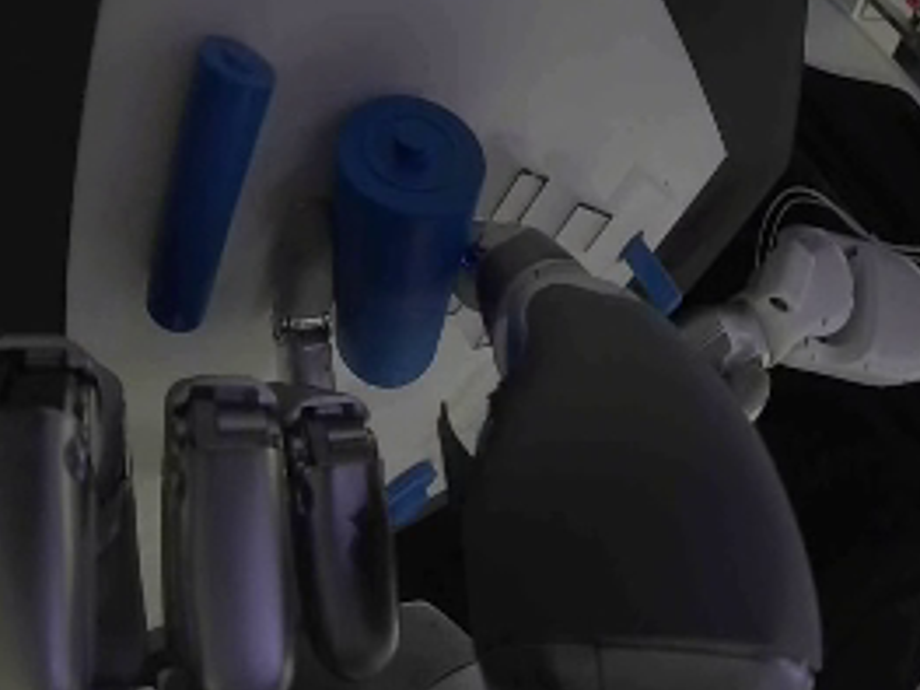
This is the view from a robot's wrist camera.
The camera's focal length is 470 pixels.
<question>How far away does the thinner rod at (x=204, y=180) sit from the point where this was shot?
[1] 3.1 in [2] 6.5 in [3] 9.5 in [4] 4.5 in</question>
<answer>1</answer>
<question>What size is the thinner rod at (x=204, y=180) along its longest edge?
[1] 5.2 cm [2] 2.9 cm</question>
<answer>1</answer>
